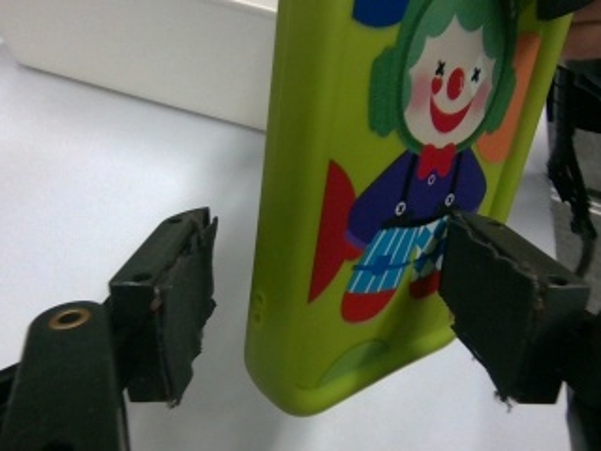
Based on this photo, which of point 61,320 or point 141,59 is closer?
point 61,320

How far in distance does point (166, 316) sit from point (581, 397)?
6.9 centimetres

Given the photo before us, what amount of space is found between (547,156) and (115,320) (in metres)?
0.350

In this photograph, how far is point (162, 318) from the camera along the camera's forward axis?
6.9cm

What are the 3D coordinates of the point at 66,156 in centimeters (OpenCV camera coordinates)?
(-15.8, -4.6, 27.0)

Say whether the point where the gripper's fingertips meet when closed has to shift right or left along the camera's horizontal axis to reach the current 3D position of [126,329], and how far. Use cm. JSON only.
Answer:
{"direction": "left", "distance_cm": 3.7}

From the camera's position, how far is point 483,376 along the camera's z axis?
0.215m

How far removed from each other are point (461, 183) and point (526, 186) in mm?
245

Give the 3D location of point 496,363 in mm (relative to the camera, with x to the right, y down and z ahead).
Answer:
(37, 26, 77)

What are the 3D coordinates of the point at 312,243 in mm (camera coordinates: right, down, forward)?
(2, 3, 79)

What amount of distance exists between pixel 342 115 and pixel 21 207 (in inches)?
9.63

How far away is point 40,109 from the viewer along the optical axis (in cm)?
29.4

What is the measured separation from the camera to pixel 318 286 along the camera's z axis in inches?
3.34

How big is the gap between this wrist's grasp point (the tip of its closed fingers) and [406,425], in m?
0.128

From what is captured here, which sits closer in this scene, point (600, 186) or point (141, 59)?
point (141, 59)

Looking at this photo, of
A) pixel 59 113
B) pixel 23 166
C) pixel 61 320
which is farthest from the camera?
pixel 59 113

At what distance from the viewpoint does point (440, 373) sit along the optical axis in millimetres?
212

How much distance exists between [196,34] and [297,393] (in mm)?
231

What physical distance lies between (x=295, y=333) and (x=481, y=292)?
0.038 metres

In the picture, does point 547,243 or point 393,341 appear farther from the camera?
point 547,243

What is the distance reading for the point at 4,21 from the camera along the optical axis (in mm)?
286

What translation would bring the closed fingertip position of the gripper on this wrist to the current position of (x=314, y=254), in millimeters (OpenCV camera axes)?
(-4, -2, -33)

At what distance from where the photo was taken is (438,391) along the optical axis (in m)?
0.207

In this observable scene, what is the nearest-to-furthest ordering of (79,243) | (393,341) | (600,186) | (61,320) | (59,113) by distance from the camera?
(61,320) < (393,341) < (79,243) < (59,113) < (600,186)

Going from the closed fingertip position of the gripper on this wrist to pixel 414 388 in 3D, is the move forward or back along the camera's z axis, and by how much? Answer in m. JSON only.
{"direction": "forward", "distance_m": 0.092}

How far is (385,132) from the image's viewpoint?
0.080 meters

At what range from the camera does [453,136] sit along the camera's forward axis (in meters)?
0.094
